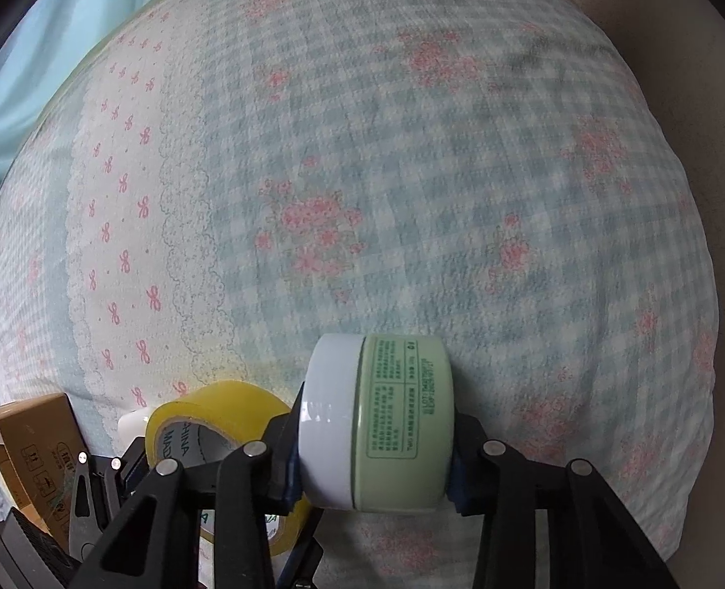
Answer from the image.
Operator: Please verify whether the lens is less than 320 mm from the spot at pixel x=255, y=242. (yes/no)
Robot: Yes
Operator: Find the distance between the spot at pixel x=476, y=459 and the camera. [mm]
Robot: It's 73 mm away.
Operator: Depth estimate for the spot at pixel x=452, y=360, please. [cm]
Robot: 13.2 cm.
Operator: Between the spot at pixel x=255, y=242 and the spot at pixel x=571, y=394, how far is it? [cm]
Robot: Around 17.7 cm, point to point.
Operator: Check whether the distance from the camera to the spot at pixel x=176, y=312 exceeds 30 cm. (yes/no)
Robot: No
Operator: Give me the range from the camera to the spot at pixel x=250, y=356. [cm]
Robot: Looks like 14.6 cm.
